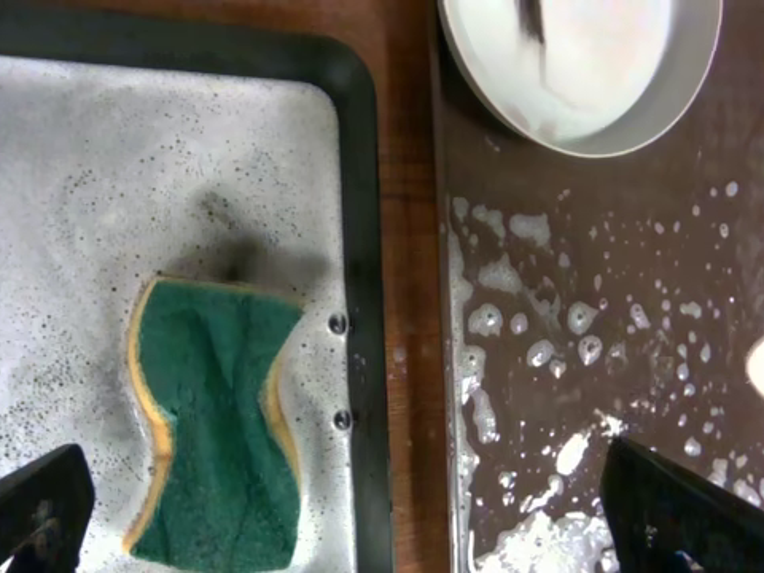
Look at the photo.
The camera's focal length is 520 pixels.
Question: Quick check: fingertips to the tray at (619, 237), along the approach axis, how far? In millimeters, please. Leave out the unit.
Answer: 227

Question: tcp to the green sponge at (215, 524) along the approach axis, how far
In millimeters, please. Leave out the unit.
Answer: 75

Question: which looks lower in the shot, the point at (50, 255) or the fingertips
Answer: the fingertips

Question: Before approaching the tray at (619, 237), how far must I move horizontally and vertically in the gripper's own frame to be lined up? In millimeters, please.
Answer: 164 to the right and 39 down

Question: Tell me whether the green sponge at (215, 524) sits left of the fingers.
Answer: yes

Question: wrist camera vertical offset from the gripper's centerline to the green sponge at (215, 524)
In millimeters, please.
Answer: 107 down

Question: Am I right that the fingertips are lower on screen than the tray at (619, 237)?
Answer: yes

